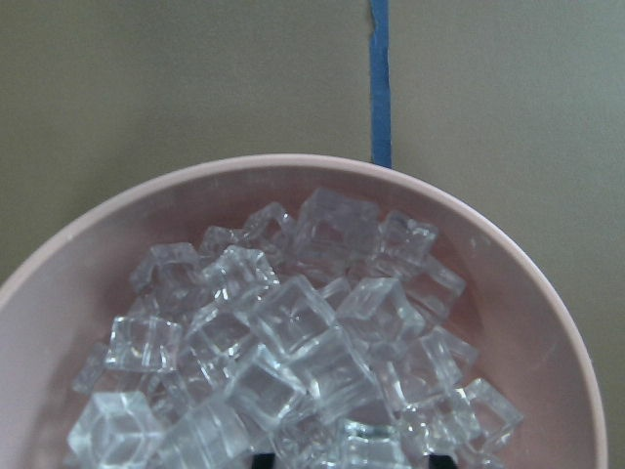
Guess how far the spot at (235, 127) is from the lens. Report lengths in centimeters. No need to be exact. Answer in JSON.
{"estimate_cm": 22}
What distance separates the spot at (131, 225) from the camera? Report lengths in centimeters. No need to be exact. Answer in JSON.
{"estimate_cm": 14}
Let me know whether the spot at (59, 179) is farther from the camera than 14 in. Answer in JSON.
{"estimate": false}
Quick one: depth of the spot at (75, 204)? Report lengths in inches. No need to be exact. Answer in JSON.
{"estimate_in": 8}
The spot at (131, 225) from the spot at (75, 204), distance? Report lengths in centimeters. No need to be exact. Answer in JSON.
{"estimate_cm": 10}
